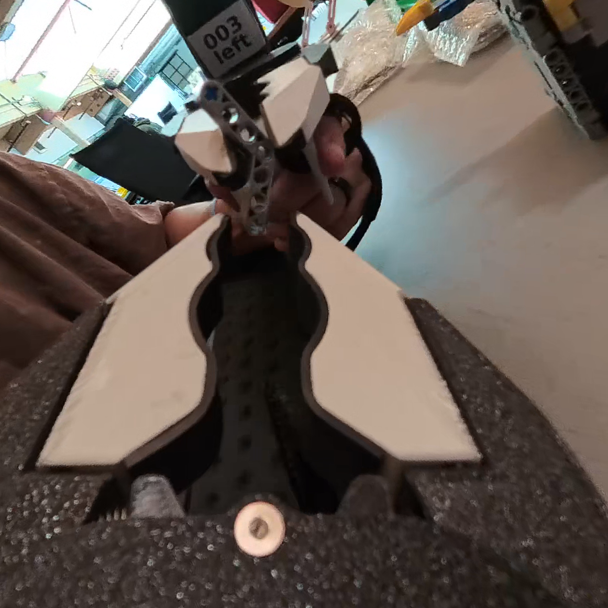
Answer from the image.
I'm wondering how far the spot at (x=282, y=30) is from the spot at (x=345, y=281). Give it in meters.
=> 3.16 m
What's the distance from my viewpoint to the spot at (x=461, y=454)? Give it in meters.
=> 0.07 m
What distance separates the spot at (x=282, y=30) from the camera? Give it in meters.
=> 2.65 m
